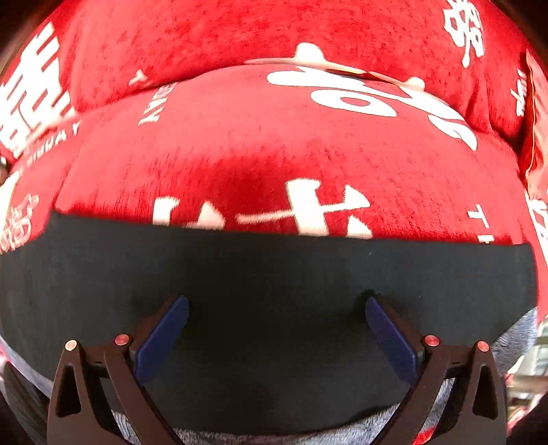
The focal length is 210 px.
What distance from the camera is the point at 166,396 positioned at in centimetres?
8.5

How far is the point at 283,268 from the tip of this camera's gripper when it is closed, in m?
0.02

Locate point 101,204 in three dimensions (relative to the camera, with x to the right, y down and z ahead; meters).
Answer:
(-0.166, -0.028, 0.150)

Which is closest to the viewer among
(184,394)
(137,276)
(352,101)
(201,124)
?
(184,394)

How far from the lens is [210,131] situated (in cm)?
18.5

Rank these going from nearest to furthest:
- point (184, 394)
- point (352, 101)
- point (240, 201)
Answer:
point (184, 394) < point (240, 201) < point (352, 101)

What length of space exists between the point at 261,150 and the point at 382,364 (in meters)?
0.18

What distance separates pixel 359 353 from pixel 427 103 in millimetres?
397

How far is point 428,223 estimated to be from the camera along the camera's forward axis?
0.15 meters

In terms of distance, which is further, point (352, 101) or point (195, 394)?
point (352, 101)

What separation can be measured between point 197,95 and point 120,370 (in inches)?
11.35

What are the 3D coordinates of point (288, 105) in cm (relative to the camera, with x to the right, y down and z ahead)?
(1.4, -14.2, 20.4)

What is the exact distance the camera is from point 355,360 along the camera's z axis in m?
0.10

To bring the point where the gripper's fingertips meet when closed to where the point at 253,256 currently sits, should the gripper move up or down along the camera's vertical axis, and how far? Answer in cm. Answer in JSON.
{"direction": "up", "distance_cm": 2.2}

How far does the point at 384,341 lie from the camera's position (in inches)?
3.21

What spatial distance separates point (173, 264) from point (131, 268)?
3.2cm

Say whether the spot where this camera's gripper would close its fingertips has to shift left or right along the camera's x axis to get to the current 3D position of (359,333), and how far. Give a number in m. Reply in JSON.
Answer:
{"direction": "right", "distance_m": 0.047}

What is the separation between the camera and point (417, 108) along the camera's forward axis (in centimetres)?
23.8

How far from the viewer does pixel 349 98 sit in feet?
0.72

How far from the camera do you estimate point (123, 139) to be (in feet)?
0.63

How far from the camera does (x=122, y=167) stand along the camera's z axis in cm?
17.0

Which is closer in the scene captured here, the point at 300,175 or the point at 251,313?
the point at 251,313

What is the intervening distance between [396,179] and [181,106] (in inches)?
10.10

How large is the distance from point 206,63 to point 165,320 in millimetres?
322

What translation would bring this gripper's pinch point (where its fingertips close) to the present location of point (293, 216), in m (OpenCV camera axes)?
(0.013, -0.046, 0.015)

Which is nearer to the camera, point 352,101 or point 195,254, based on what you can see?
point 195,254

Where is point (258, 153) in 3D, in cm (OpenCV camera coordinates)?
(-1.4, -6.8, 17.0)
